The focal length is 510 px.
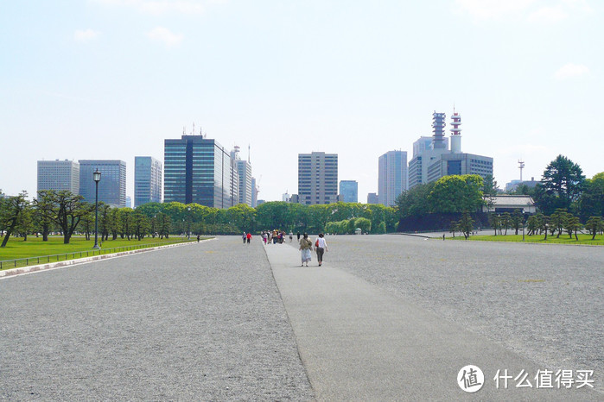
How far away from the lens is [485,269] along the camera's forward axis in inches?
891

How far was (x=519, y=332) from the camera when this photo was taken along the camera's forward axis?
8859 millimetres

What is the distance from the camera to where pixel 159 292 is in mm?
15023

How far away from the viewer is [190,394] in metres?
5.76

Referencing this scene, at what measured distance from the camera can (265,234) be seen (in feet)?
229

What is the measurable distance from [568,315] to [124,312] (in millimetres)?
9531

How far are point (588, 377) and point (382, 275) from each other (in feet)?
45.4

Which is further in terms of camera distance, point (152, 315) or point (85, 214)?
point (85, 214)

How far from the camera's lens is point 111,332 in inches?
362

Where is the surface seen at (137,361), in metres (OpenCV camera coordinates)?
(-2.32, 2.26, 7.21)

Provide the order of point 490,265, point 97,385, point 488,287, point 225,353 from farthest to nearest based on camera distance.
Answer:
1. point 490,265
2. point 488,287
3. point 225,353
4. point 97,385

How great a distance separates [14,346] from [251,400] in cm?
482

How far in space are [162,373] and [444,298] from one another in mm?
8671

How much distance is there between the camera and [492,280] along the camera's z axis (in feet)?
58.3

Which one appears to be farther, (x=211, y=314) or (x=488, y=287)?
(x=488, y=287)

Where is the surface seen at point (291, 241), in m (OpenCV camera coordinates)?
(-1.58, 6.24, 77.75)

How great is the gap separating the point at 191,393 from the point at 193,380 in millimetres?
520

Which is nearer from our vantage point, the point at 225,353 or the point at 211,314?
the point at 225,353

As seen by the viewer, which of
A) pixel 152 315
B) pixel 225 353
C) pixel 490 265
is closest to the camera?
pixel 225 353

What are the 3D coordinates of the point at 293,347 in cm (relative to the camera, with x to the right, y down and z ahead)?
(-13, 229, 799)

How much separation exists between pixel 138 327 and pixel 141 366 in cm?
291

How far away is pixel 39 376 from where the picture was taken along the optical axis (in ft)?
21.3

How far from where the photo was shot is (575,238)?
6262 centimetres
